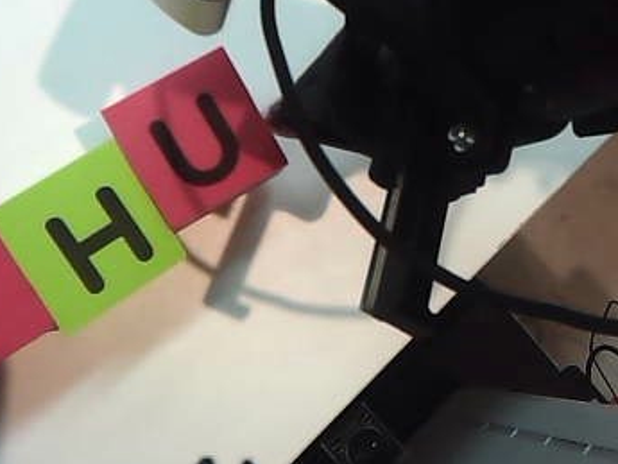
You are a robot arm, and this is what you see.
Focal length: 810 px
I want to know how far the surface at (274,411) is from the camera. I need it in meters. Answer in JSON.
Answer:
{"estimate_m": 0.352}
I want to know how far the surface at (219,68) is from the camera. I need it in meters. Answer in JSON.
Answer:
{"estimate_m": 0.301}
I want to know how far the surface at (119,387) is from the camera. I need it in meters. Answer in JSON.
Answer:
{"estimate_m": 0.338}
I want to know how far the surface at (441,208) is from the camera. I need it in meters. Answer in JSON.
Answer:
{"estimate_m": 0.216}
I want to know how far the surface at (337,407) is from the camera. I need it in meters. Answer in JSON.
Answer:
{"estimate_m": 0.358}
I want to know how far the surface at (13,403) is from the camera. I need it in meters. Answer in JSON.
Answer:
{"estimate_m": 0.328}
